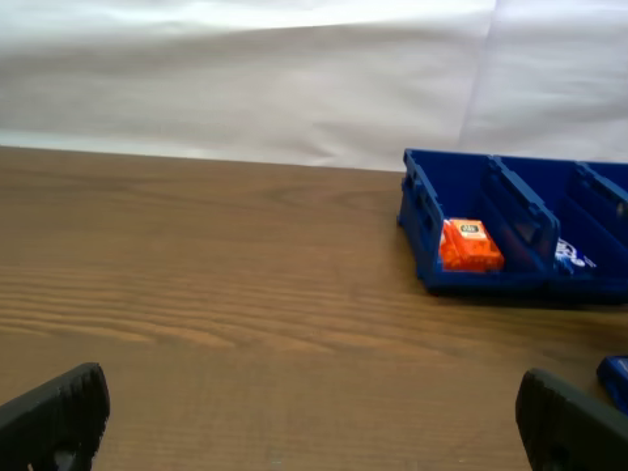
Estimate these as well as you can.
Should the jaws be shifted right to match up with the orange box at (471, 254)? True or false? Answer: True.
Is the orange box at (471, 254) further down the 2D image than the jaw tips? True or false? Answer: False.
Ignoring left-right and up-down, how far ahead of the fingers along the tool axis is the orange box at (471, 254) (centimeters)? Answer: Around 26.6 cm to go.
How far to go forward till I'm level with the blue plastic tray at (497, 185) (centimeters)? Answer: Close to 34.9 cm.
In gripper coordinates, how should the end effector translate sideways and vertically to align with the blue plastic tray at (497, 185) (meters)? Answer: Shift 0.175 m right and 0.071 m down.
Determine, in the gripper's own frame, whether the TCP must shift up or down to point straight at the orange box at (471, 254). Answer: Shift down.
